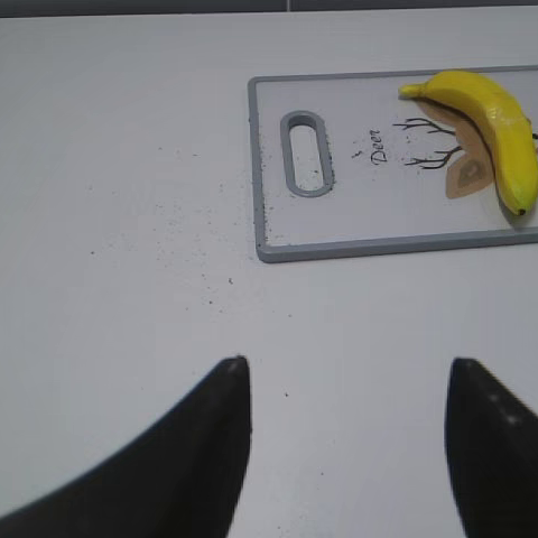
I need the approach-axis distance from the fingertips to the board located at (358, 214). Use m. 0.325 meters
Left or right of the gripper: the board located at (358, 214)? right
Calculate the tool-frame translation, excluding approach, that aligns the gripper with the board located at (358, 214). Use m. 0.012 meters right, 0.054 meters down
